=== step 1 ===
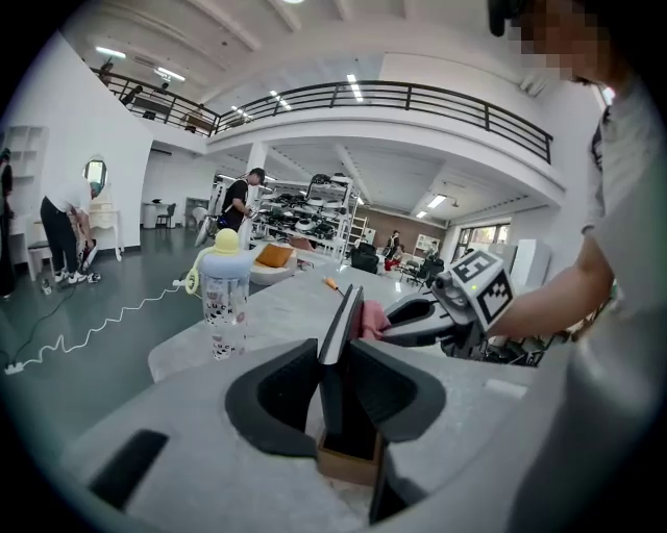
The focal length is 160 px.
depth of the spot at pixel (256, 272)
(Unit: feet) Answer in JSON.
{"estimate_ft": 7}
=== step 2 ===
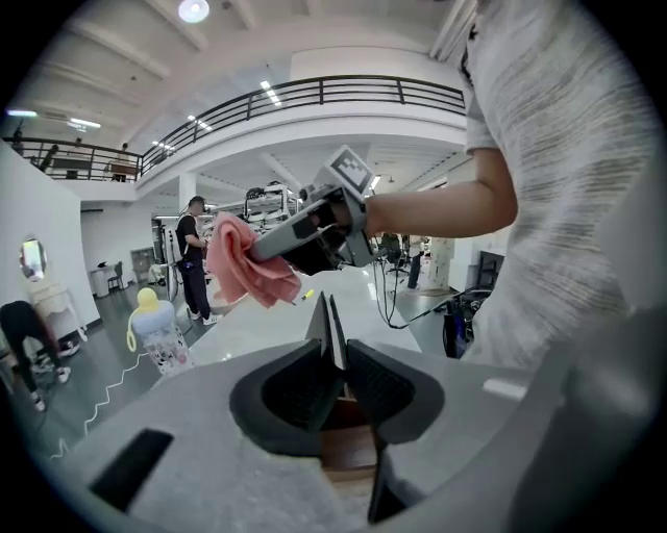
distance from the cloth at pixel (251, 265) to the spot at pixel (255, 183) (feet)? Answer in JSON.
{"estimate_ft": 17}
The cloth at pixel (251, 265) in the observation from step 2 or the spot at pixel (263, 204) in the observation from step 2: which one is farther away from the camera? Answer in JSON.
{"estimate": "spot at pixel (263, 204) in the observation from step 2"}
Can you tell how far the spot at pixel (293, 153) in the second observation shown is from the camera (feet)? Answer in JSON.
{"estimate_ft": 9}
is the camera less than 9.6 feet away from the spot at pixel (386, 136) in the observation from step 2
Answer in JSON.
{"estimate": true}
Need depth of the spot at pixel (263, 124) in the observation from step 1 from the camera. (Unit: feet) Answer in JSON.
{"estimate_ft": 8}
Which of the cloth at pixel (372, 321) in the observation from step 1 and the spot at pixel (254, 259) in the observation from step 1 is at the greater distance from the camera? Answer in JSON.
{"estimate": "spot at pixel (254, 259) in the observation from step 1"}
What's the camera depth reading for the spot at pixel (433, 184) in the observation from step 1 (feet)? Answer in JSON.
{"estimate_ft": 10}
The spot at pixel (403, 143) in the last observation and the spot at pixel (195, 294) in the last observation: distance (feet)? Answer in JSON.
{"estimate_ft": 12}
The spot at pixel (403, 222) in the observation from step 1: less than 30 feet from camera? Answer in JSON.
{"estimate": true}
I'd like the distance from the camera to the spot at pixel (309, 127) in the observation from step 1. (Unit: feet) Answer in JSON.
{"estimate_ft": 7}
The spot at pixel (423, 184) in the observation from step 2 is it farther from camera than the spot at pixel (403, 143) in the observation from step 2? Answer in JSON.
{"estimate": true}
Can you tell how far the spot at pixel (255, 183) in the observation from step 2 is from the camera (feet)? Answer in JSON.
{"estimate_ft": 14}
